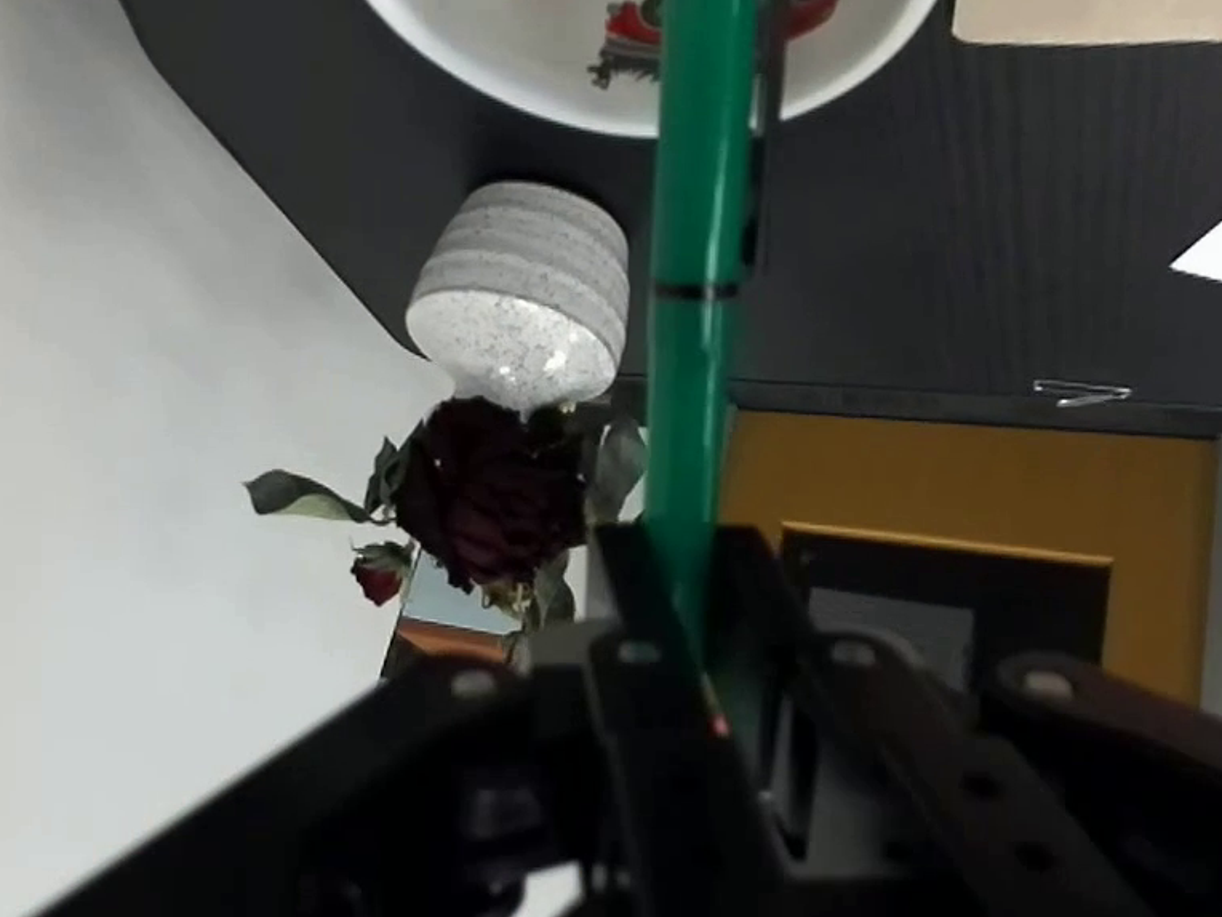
**Question:** Give me the width of the white vase located at (522, 285), please.
A: 1 cm
B: 2 cm
C: 4 cm
D: 7 cm
**Answer:** D: 7 cm

**Question:** Roughly how far is the white vase located at (522, 285) from the pen located at (698, 183) in the actual scene?
A: 48 cm
B: 33 cm
C: 23 cm
**Answer:** C: 23 cm

